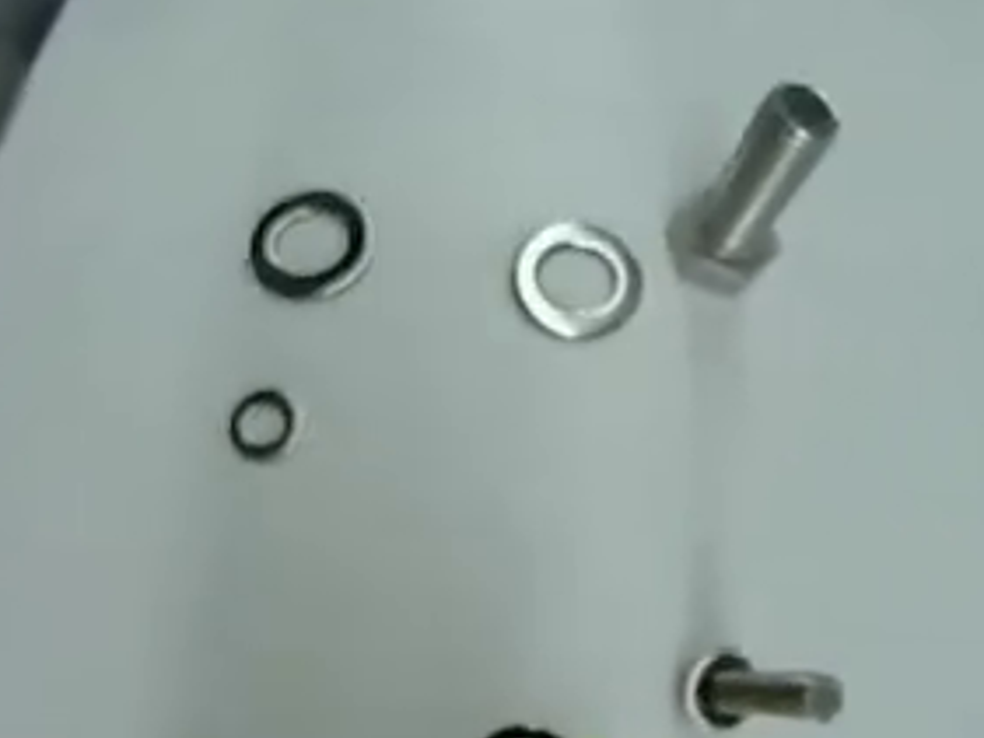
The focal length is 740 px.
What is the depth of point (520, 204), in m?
0.208
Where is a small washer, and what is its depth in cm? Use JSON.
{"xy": [569, 236], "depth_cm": 20.6}
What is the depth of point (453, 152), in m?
0.212
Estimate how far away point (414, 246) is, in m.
0.202
